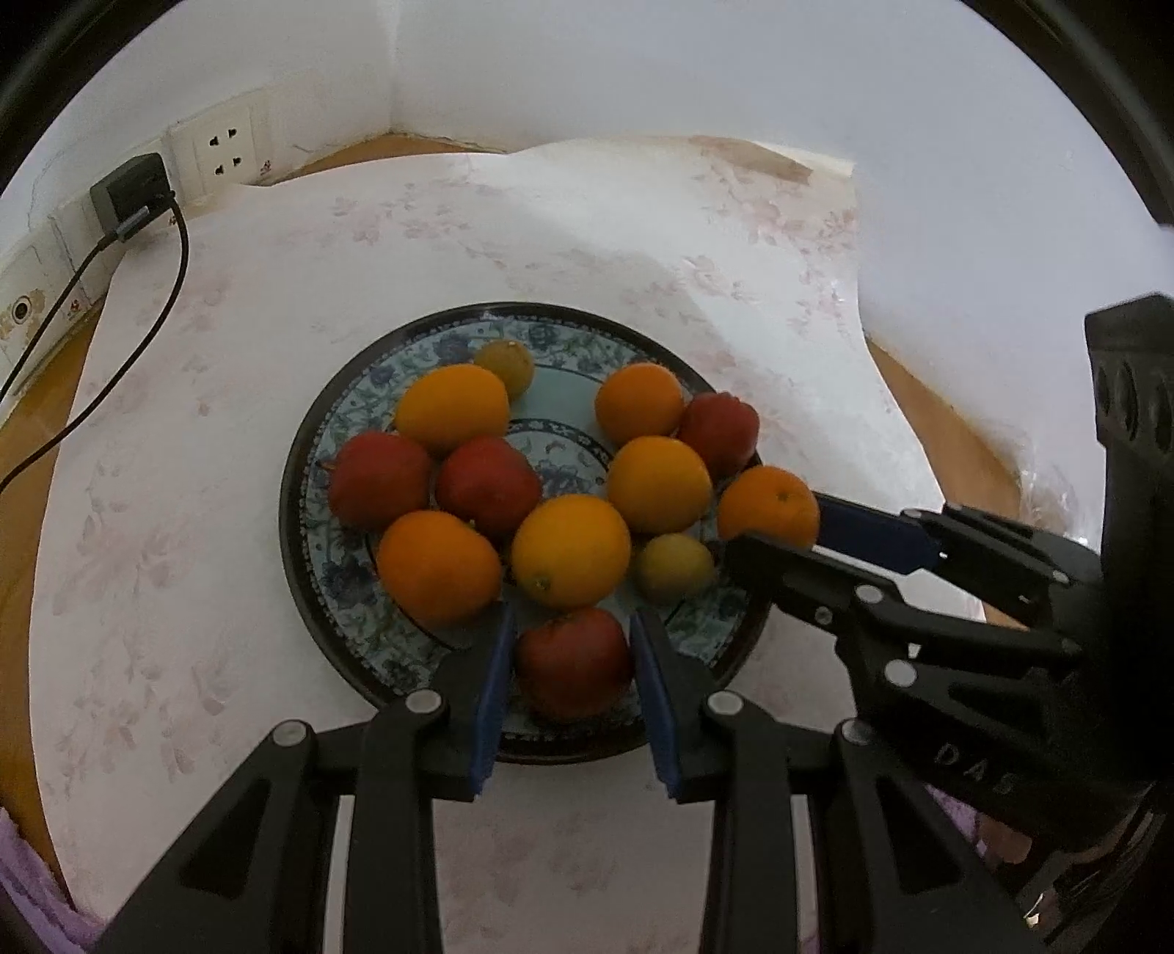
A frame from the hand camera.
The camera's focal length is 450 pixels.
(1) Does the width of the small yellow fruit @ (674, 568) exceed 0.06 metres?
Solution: no
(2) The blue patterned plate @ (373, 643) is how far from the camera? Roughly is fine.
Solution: That's 0.12 metres.
